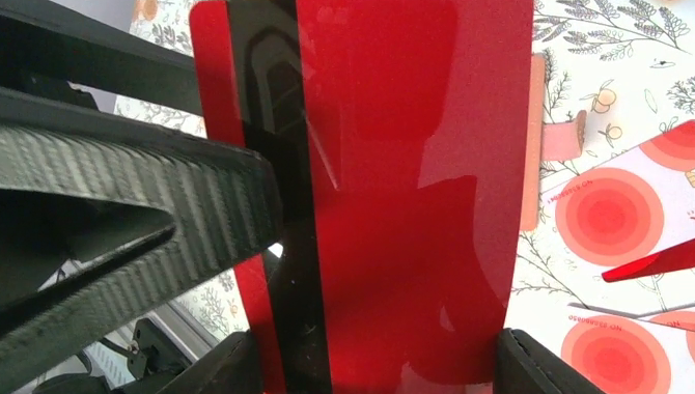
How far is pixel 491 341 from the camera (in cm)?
9.0

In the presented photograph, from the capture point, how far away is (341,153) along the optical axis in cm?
7.6

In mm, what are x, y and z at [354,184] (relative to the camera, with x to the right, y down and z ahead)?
(1, -2, 77)

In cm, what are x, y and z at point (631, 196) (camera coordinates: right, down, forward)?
(15.3, 0.0, 23.0)

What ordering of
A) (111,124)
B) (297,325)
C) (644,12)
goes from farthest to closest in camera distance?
(644,12) > (297,325) > (111,124)

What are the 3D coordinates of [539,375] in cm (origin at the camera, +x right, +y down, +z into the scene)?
(3.1, 2.9, 6.9)

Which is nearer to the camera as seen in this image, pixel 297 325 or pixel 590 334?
pixel 297 325

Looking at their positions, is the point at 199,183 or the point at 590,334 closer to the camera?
the point at 199,183

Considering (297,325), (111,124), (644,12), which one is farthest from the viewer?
(644,12)

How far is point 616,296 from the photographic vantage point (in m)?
0.236

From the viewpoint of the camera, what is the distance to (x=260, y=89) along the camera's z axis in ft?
0.239

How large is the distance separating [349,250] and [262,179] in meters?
0.024

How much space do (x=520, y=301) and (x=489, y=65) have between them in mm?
231

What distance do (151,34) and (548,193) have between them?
45.2cm

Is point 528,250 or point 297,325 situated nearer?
point 297,325

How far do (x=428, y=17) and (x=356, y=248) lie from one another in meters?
0.041

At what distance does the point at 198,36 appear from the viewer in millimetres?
71

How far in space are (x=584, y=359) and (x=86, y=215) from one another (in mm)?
254

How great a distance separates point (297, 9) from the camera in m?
0.068

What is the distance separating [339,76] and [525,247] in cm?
22.9

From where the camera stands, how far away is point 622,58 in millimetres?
232

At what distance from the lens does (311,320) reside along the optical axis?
8.8 centimetres

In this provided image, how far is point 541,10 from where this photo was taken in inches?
10.10
